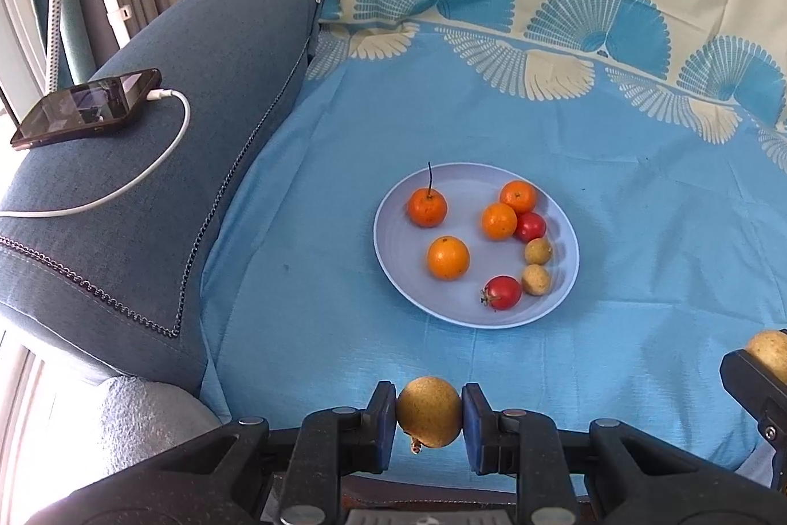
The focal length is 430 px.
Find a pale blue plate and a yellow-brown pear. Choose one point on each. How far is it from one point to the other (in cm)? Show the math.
Pale blue plate: at (397, 262), depth ≈ 37.5 cm
Yellow-brown pear: at (429, 411), depth ≈ 12.7 cm
Offset in the image plane ≈ 6.7 cm
Depth offset = 37.5 - 12.7 = 24.8 cm
Straight-line distance = √(offset in the image plane² + depth offset²) = √(6.7² + 24.8²) = 25.7 cm
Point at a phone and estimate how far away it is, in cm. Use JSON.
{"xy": [88, 108], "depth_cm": 24.3}
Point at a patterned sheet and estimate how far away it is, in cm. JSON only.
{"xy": [672, 262], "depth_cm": 41.6}
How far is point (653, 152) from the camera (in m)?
0.503
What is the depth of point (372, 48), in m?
0.550
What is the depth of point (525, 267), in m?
0.391
